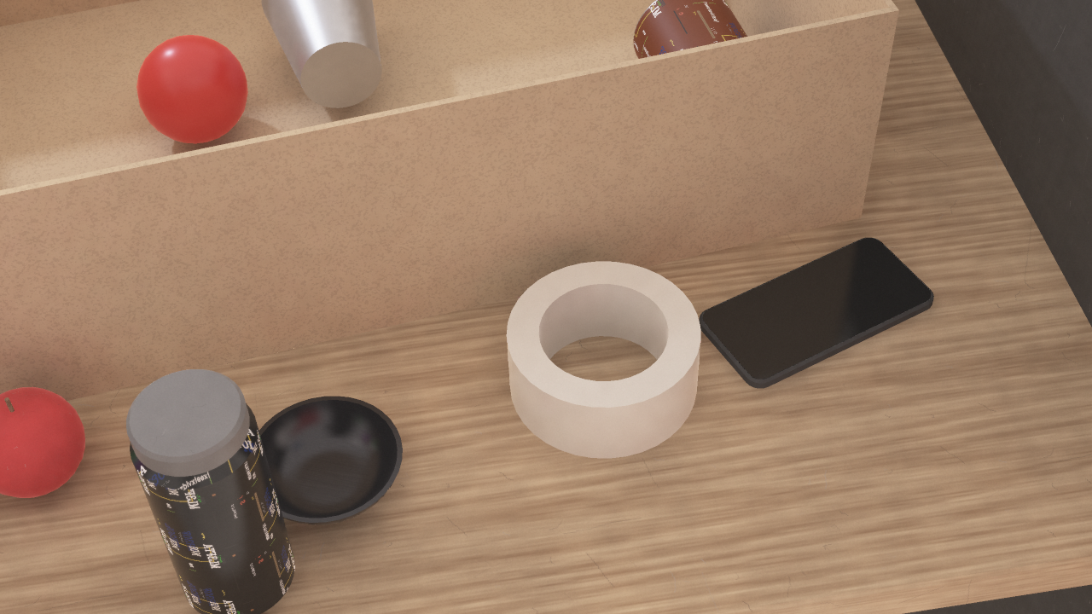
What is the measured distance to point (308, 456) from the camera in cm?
86.8

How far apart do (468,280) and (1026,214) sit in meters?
0.378

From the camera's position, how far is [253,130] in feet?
3.500

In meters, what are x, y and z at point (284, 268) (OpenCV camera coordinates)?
(-0.155, -0.023, 0.878)

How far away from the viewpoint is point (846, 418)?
2.892ft

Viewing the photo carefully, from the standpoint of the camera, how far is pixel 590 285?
894 millimetres

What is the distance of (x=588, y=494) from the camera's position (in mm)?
850

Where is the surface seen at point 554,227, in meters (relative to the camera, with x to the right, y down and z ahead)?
(0.006, -0.049, 0.918)

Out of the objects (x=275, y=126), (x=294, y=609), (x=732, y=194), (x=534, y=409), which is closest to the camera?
(x=294, y=609)

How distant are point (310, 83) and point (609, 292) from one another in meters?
0.287

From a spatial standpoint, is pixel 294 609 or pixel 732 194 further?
pixel 732 194

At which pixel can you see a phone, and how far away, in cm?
[815,311], 92.8 cm

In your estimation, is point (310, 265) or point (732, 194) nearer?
point (310, 265)

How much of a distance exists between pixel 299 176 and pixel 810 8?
14.65 inches

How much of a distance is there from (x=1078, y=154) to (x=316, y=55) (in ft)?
1.657

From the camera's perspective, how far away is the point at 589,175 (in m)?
0.894

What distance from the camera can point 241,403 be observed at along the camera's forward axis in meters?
0.712

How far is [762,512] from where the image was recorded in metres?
0.838
